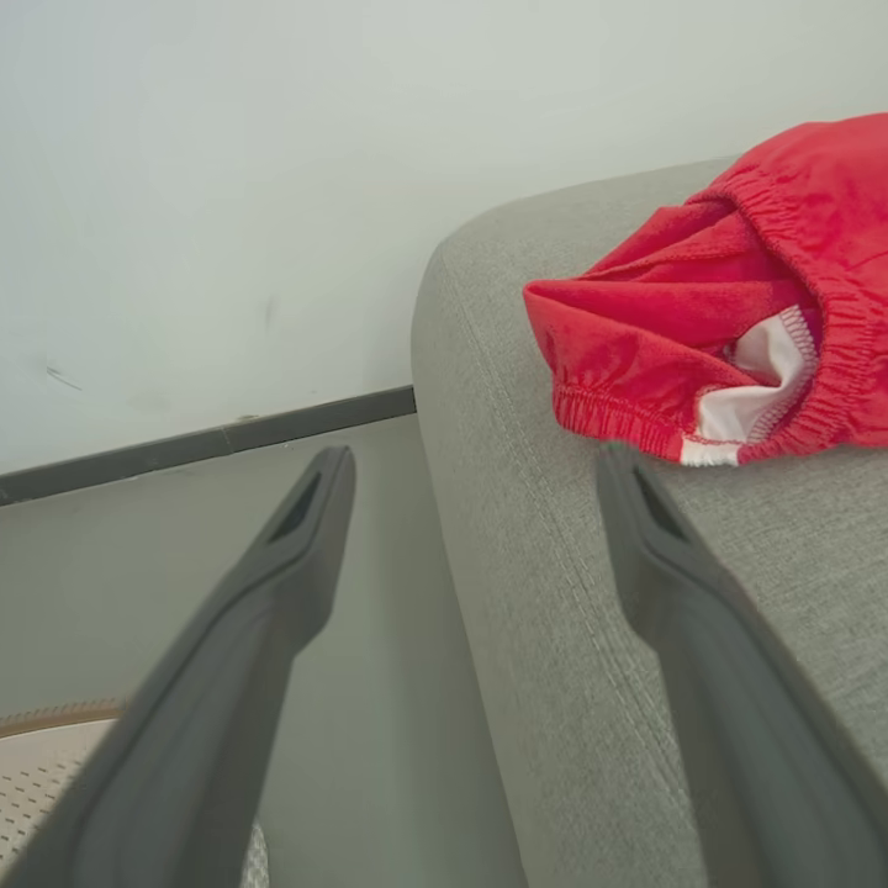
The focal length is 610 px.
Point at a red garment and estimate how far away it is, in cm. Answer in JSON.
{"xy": [822, 306], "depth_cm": 19.8}
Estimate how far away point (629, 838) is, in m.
0.186
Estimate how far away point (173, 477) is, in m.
0.831
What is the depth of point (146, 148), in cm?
61.3
